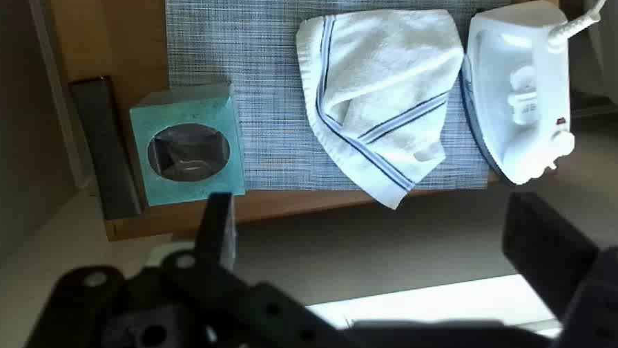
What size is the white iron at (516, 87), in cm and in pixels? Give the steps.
Actual size ≈ 23.1 cm
Endpoints: (511, 5), (523, 183)
Size in the image = √((523 − 511)² + (183 − 5)²) = 178 px
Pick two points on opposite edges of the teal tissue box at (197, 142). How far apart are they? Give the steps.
Actual size ≈ 11.5 cm
Endpoints: (136, 150), (238, 137)
Size in the image = √((238 − 136)² + (150 − 137)²) = 103 px
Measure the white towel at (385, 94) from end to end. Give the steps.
Actual size ≈ 26.3 cm
Endpoints: (375, 10), (398, 203)
Size in the image = √((398 − 375)² + (203 − 10)²) = 194 px
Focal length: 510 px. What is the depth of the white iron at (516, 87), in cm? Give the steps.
Depth = focal length × actual size ÷ size in the image = 510 × 23.1 ÷ 178 = 66.2 cm
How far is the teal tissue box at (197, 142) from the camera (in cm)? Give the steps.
Depth = focal length × actual size ÷ size in the image = 510 × 11.5 ÷ 103 = 56.9 cm
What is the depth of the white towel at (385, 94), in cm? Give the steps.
Depth = focal length × actual size ÷ size in the image = 510 × 26.3 ÷ 194 = 69.1 cm
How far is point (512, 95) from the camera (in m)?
0.634
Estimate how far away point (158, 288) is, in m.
0.112
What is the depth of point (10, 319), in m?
0.733
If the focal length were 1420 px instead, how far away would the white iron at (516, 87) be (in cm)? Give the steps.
Depth = focal length × actual size ÷ size in the image = 1420 × 23.1 ÷ 178 = 184.3 cm
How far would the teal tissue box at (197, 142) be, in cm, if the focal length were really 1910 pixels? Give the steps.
Depth = focal length × actual size ÷ size in the image = 1910 × 11.5 ÷ 103 = 213.3 cm
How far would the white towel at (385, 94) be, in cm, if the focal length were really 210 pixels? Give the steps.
Depth = focal length × actual size ÷ size in the image = 210 × 26.3 ÷ 194 = 28.5 cm
